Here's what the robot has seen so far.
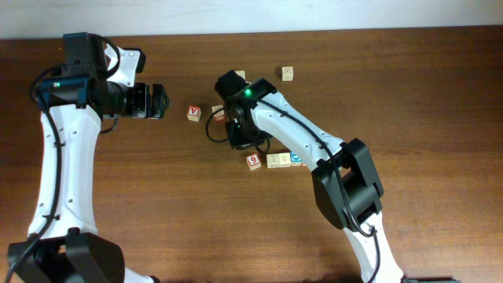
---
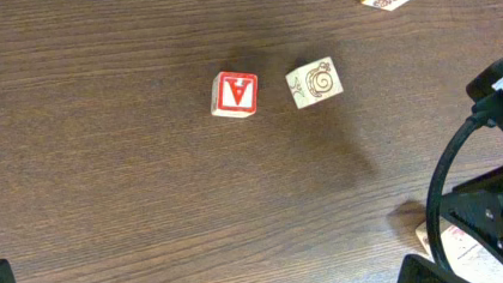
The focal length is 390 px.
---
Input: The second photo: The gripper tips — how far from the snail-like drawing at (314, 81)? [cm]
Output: 23.9
